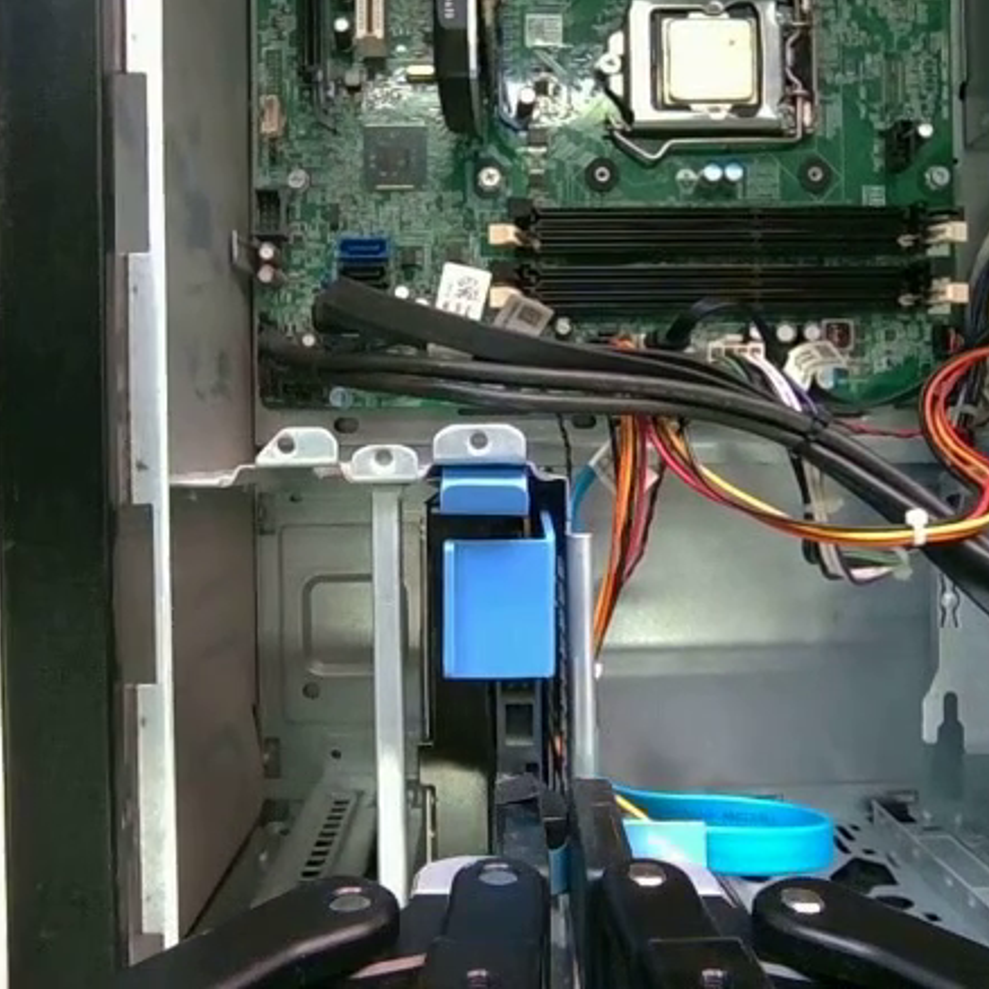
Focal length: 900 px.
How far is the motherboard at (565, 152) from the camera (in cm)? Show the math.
Physical span: about 24.5 cm
Edges: (256, 152), (951, 152)
Apparent span = 951 - 256 = 695 px
Depth = focal length * physical span / apparent span = 900 * 24.5 / 695 = 31.7 cm
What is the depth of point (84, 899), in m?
0.151
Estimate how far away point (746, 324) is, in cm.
30.3
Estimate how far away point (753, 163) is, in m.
0.312
